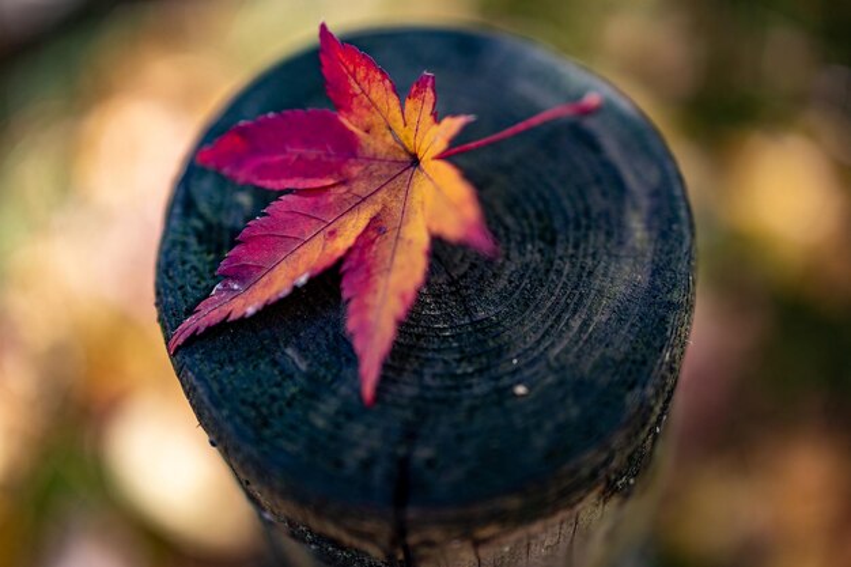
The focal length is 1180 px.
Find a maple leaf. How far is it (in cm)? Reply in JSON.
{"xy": [348, 200], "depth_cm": 20.3}
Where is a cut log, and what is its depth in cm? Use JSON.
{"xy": [475, 339], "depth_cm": 19.9}
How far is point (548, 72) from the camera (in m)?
0.245
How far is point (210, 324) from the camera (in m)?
0.199
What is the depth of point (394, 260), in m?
0.192
